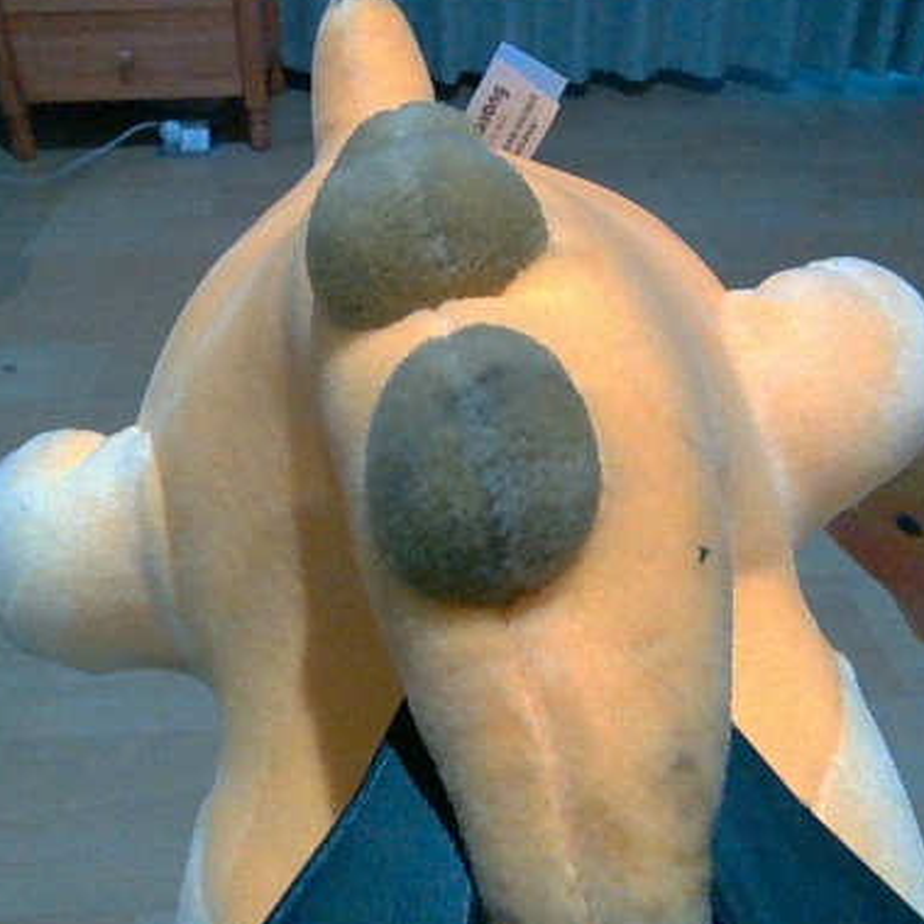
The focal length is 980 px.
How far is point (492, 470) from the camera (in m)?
0.07
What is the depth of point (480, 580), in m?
0.07
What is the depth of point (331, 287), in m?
0.08
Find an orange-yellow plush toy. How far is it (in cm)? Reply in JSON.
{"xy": [497, 504], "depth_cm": 6.6}
